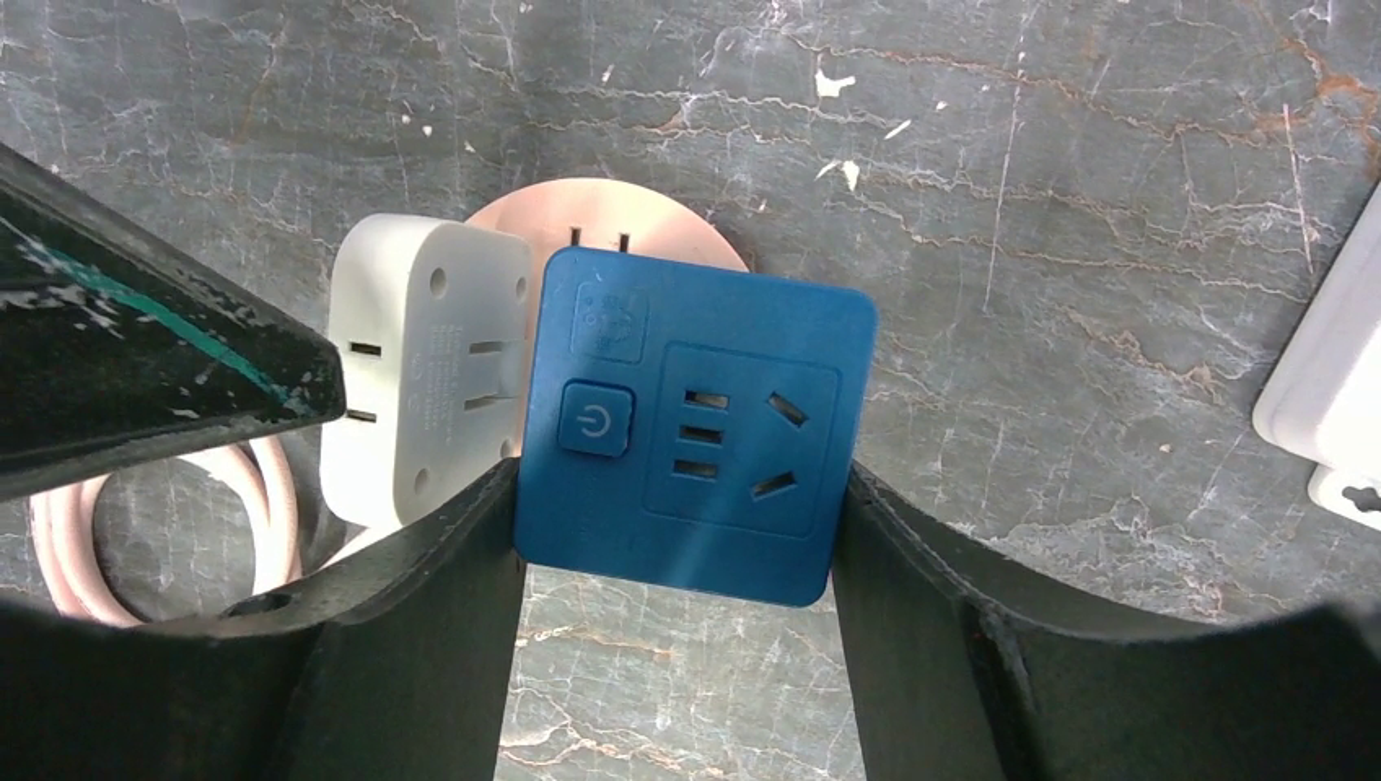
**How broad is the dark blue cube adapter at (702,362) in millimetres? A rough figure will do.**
58 mm.

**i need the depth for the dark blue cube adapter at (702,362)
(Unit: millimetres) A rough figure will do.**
123 mm.

